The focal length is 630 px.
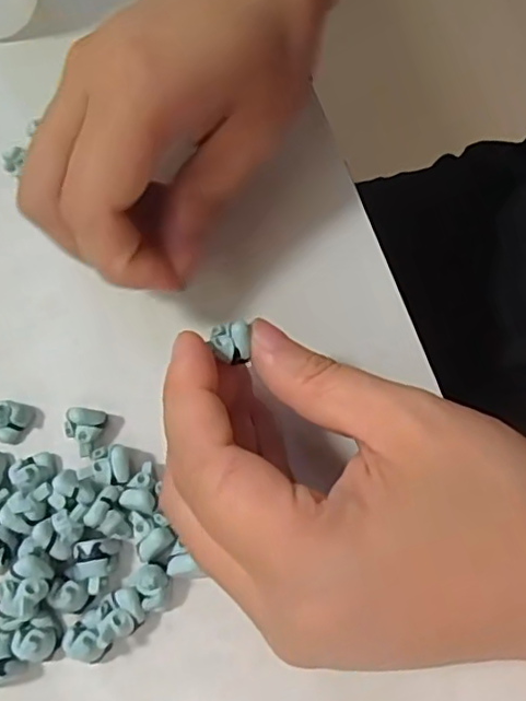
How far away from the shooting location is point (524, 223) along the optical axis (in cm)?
34.2

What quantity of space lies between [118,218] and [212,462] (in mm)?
69

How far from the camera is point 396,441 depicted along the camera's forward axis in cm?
14.5

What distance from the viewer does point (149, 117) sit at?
154 mm

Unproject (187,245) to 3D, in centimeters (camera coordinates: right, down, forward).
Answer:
(-2.2, -3.2, 18.3)

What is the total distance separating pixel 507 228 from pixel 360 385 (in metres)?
0.238

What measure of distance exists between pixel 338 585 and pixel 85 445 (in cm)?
9.4

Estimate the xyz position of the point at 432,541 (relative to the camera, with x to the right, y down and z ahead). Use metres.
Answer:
(0.034, 0.038, 0.129)

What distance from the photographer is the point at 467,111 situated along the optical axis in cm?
140.6

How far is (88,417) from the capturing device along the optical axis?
0.618ft

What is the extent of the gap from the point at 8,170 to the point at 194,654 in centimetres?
16.8

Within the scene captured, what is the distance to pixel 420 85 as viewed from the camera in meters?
1.328

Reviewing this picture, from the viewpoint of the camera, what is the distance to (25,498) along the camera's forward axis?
0.179m

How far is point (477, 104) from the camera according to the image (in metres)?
1.402

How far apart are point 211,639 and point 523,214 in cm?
27.7

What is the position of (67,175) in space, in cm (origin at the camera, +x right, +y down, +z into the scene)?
(-5.0, -4.6, 16.0)

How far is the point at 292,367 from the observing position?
16.2 centimetres

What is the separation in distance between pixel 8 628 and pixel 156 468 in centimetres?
5.5
